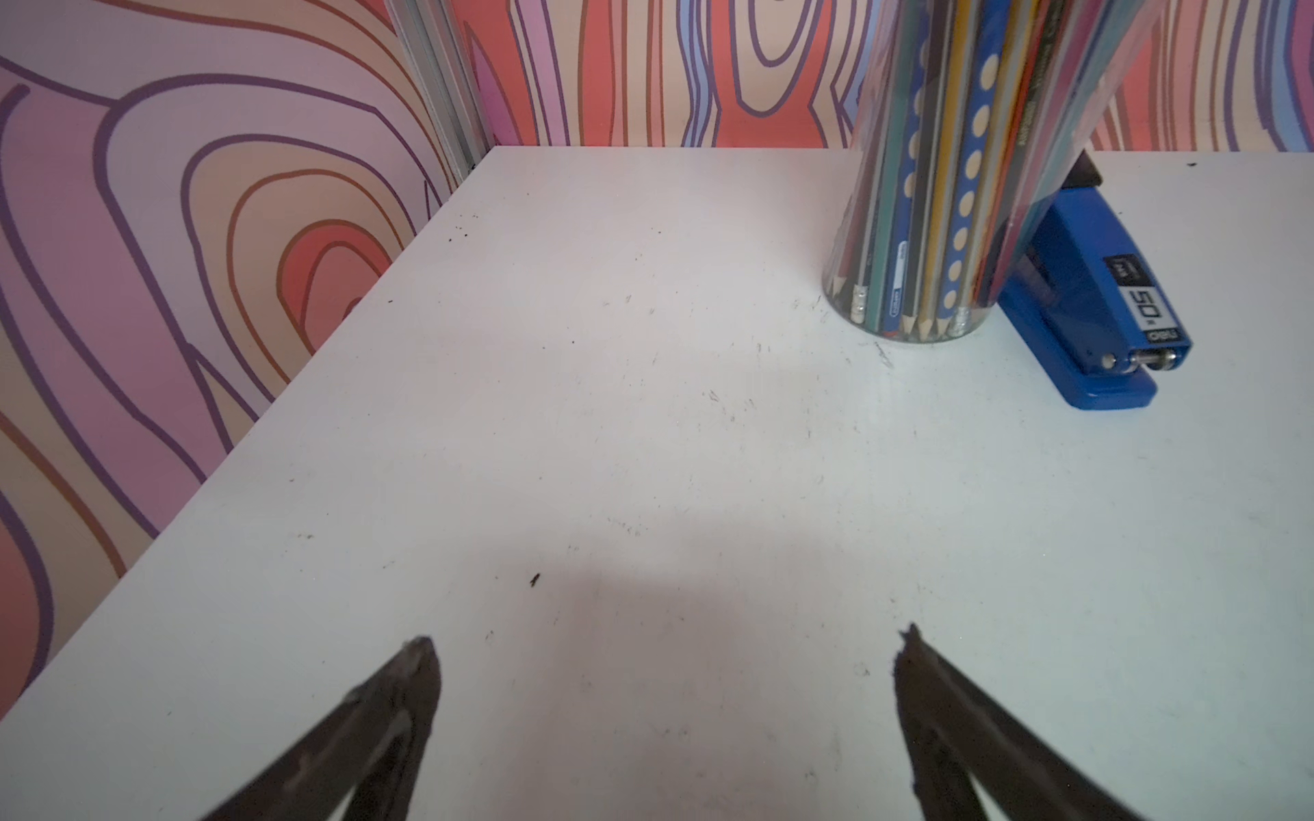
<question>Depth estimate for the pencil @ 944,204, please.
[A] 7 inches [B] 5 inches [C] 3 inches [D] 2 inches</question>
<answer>A</answer>
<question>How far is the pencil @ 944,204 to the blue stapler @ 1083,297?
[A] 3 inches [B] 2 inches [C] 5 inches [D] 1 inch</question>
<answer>A</answer>
